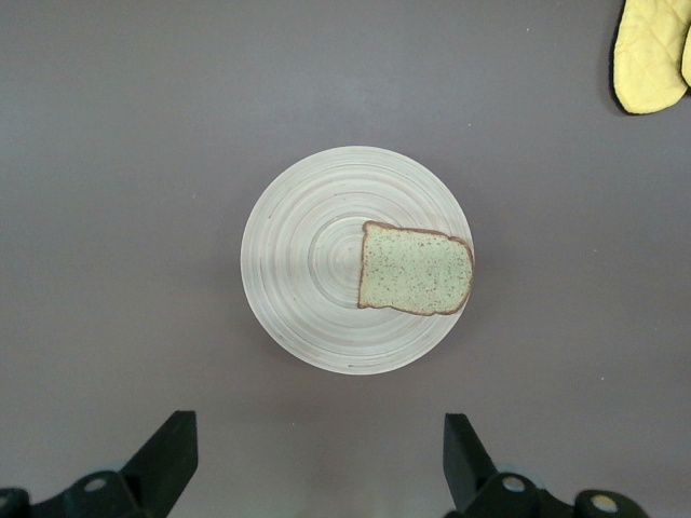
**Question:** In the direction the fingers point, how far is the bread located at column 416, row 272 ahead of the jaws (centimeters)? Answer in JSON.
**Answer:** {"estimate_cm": 36.9}

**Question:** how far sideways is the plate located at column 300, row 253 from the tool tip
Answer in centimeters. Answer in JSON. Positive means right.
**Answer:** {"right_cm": -5.4}

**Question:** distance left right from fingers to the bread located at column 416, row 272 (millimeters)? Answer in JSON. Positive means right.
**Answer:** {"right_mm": 95}

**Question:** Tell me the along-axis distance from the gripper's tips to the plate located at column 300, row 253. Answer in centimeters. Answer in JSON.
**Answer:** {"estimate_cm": 39.8}

